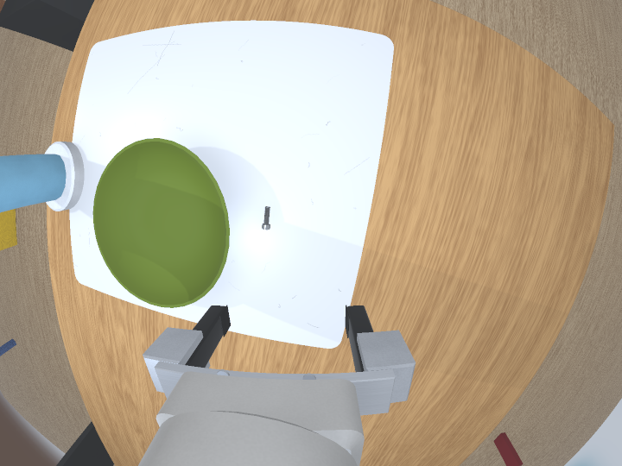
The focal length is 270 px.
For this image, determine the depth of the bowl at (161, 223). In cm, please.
25.0
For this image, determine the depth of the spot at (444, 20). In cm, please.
19.5
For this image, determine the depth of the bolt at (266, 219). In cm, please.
24.2
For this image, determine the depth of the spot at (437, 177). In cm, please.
23.3
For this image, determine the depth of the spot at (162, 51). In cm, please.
21.3
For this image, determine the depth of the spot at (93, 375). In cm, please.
32.2
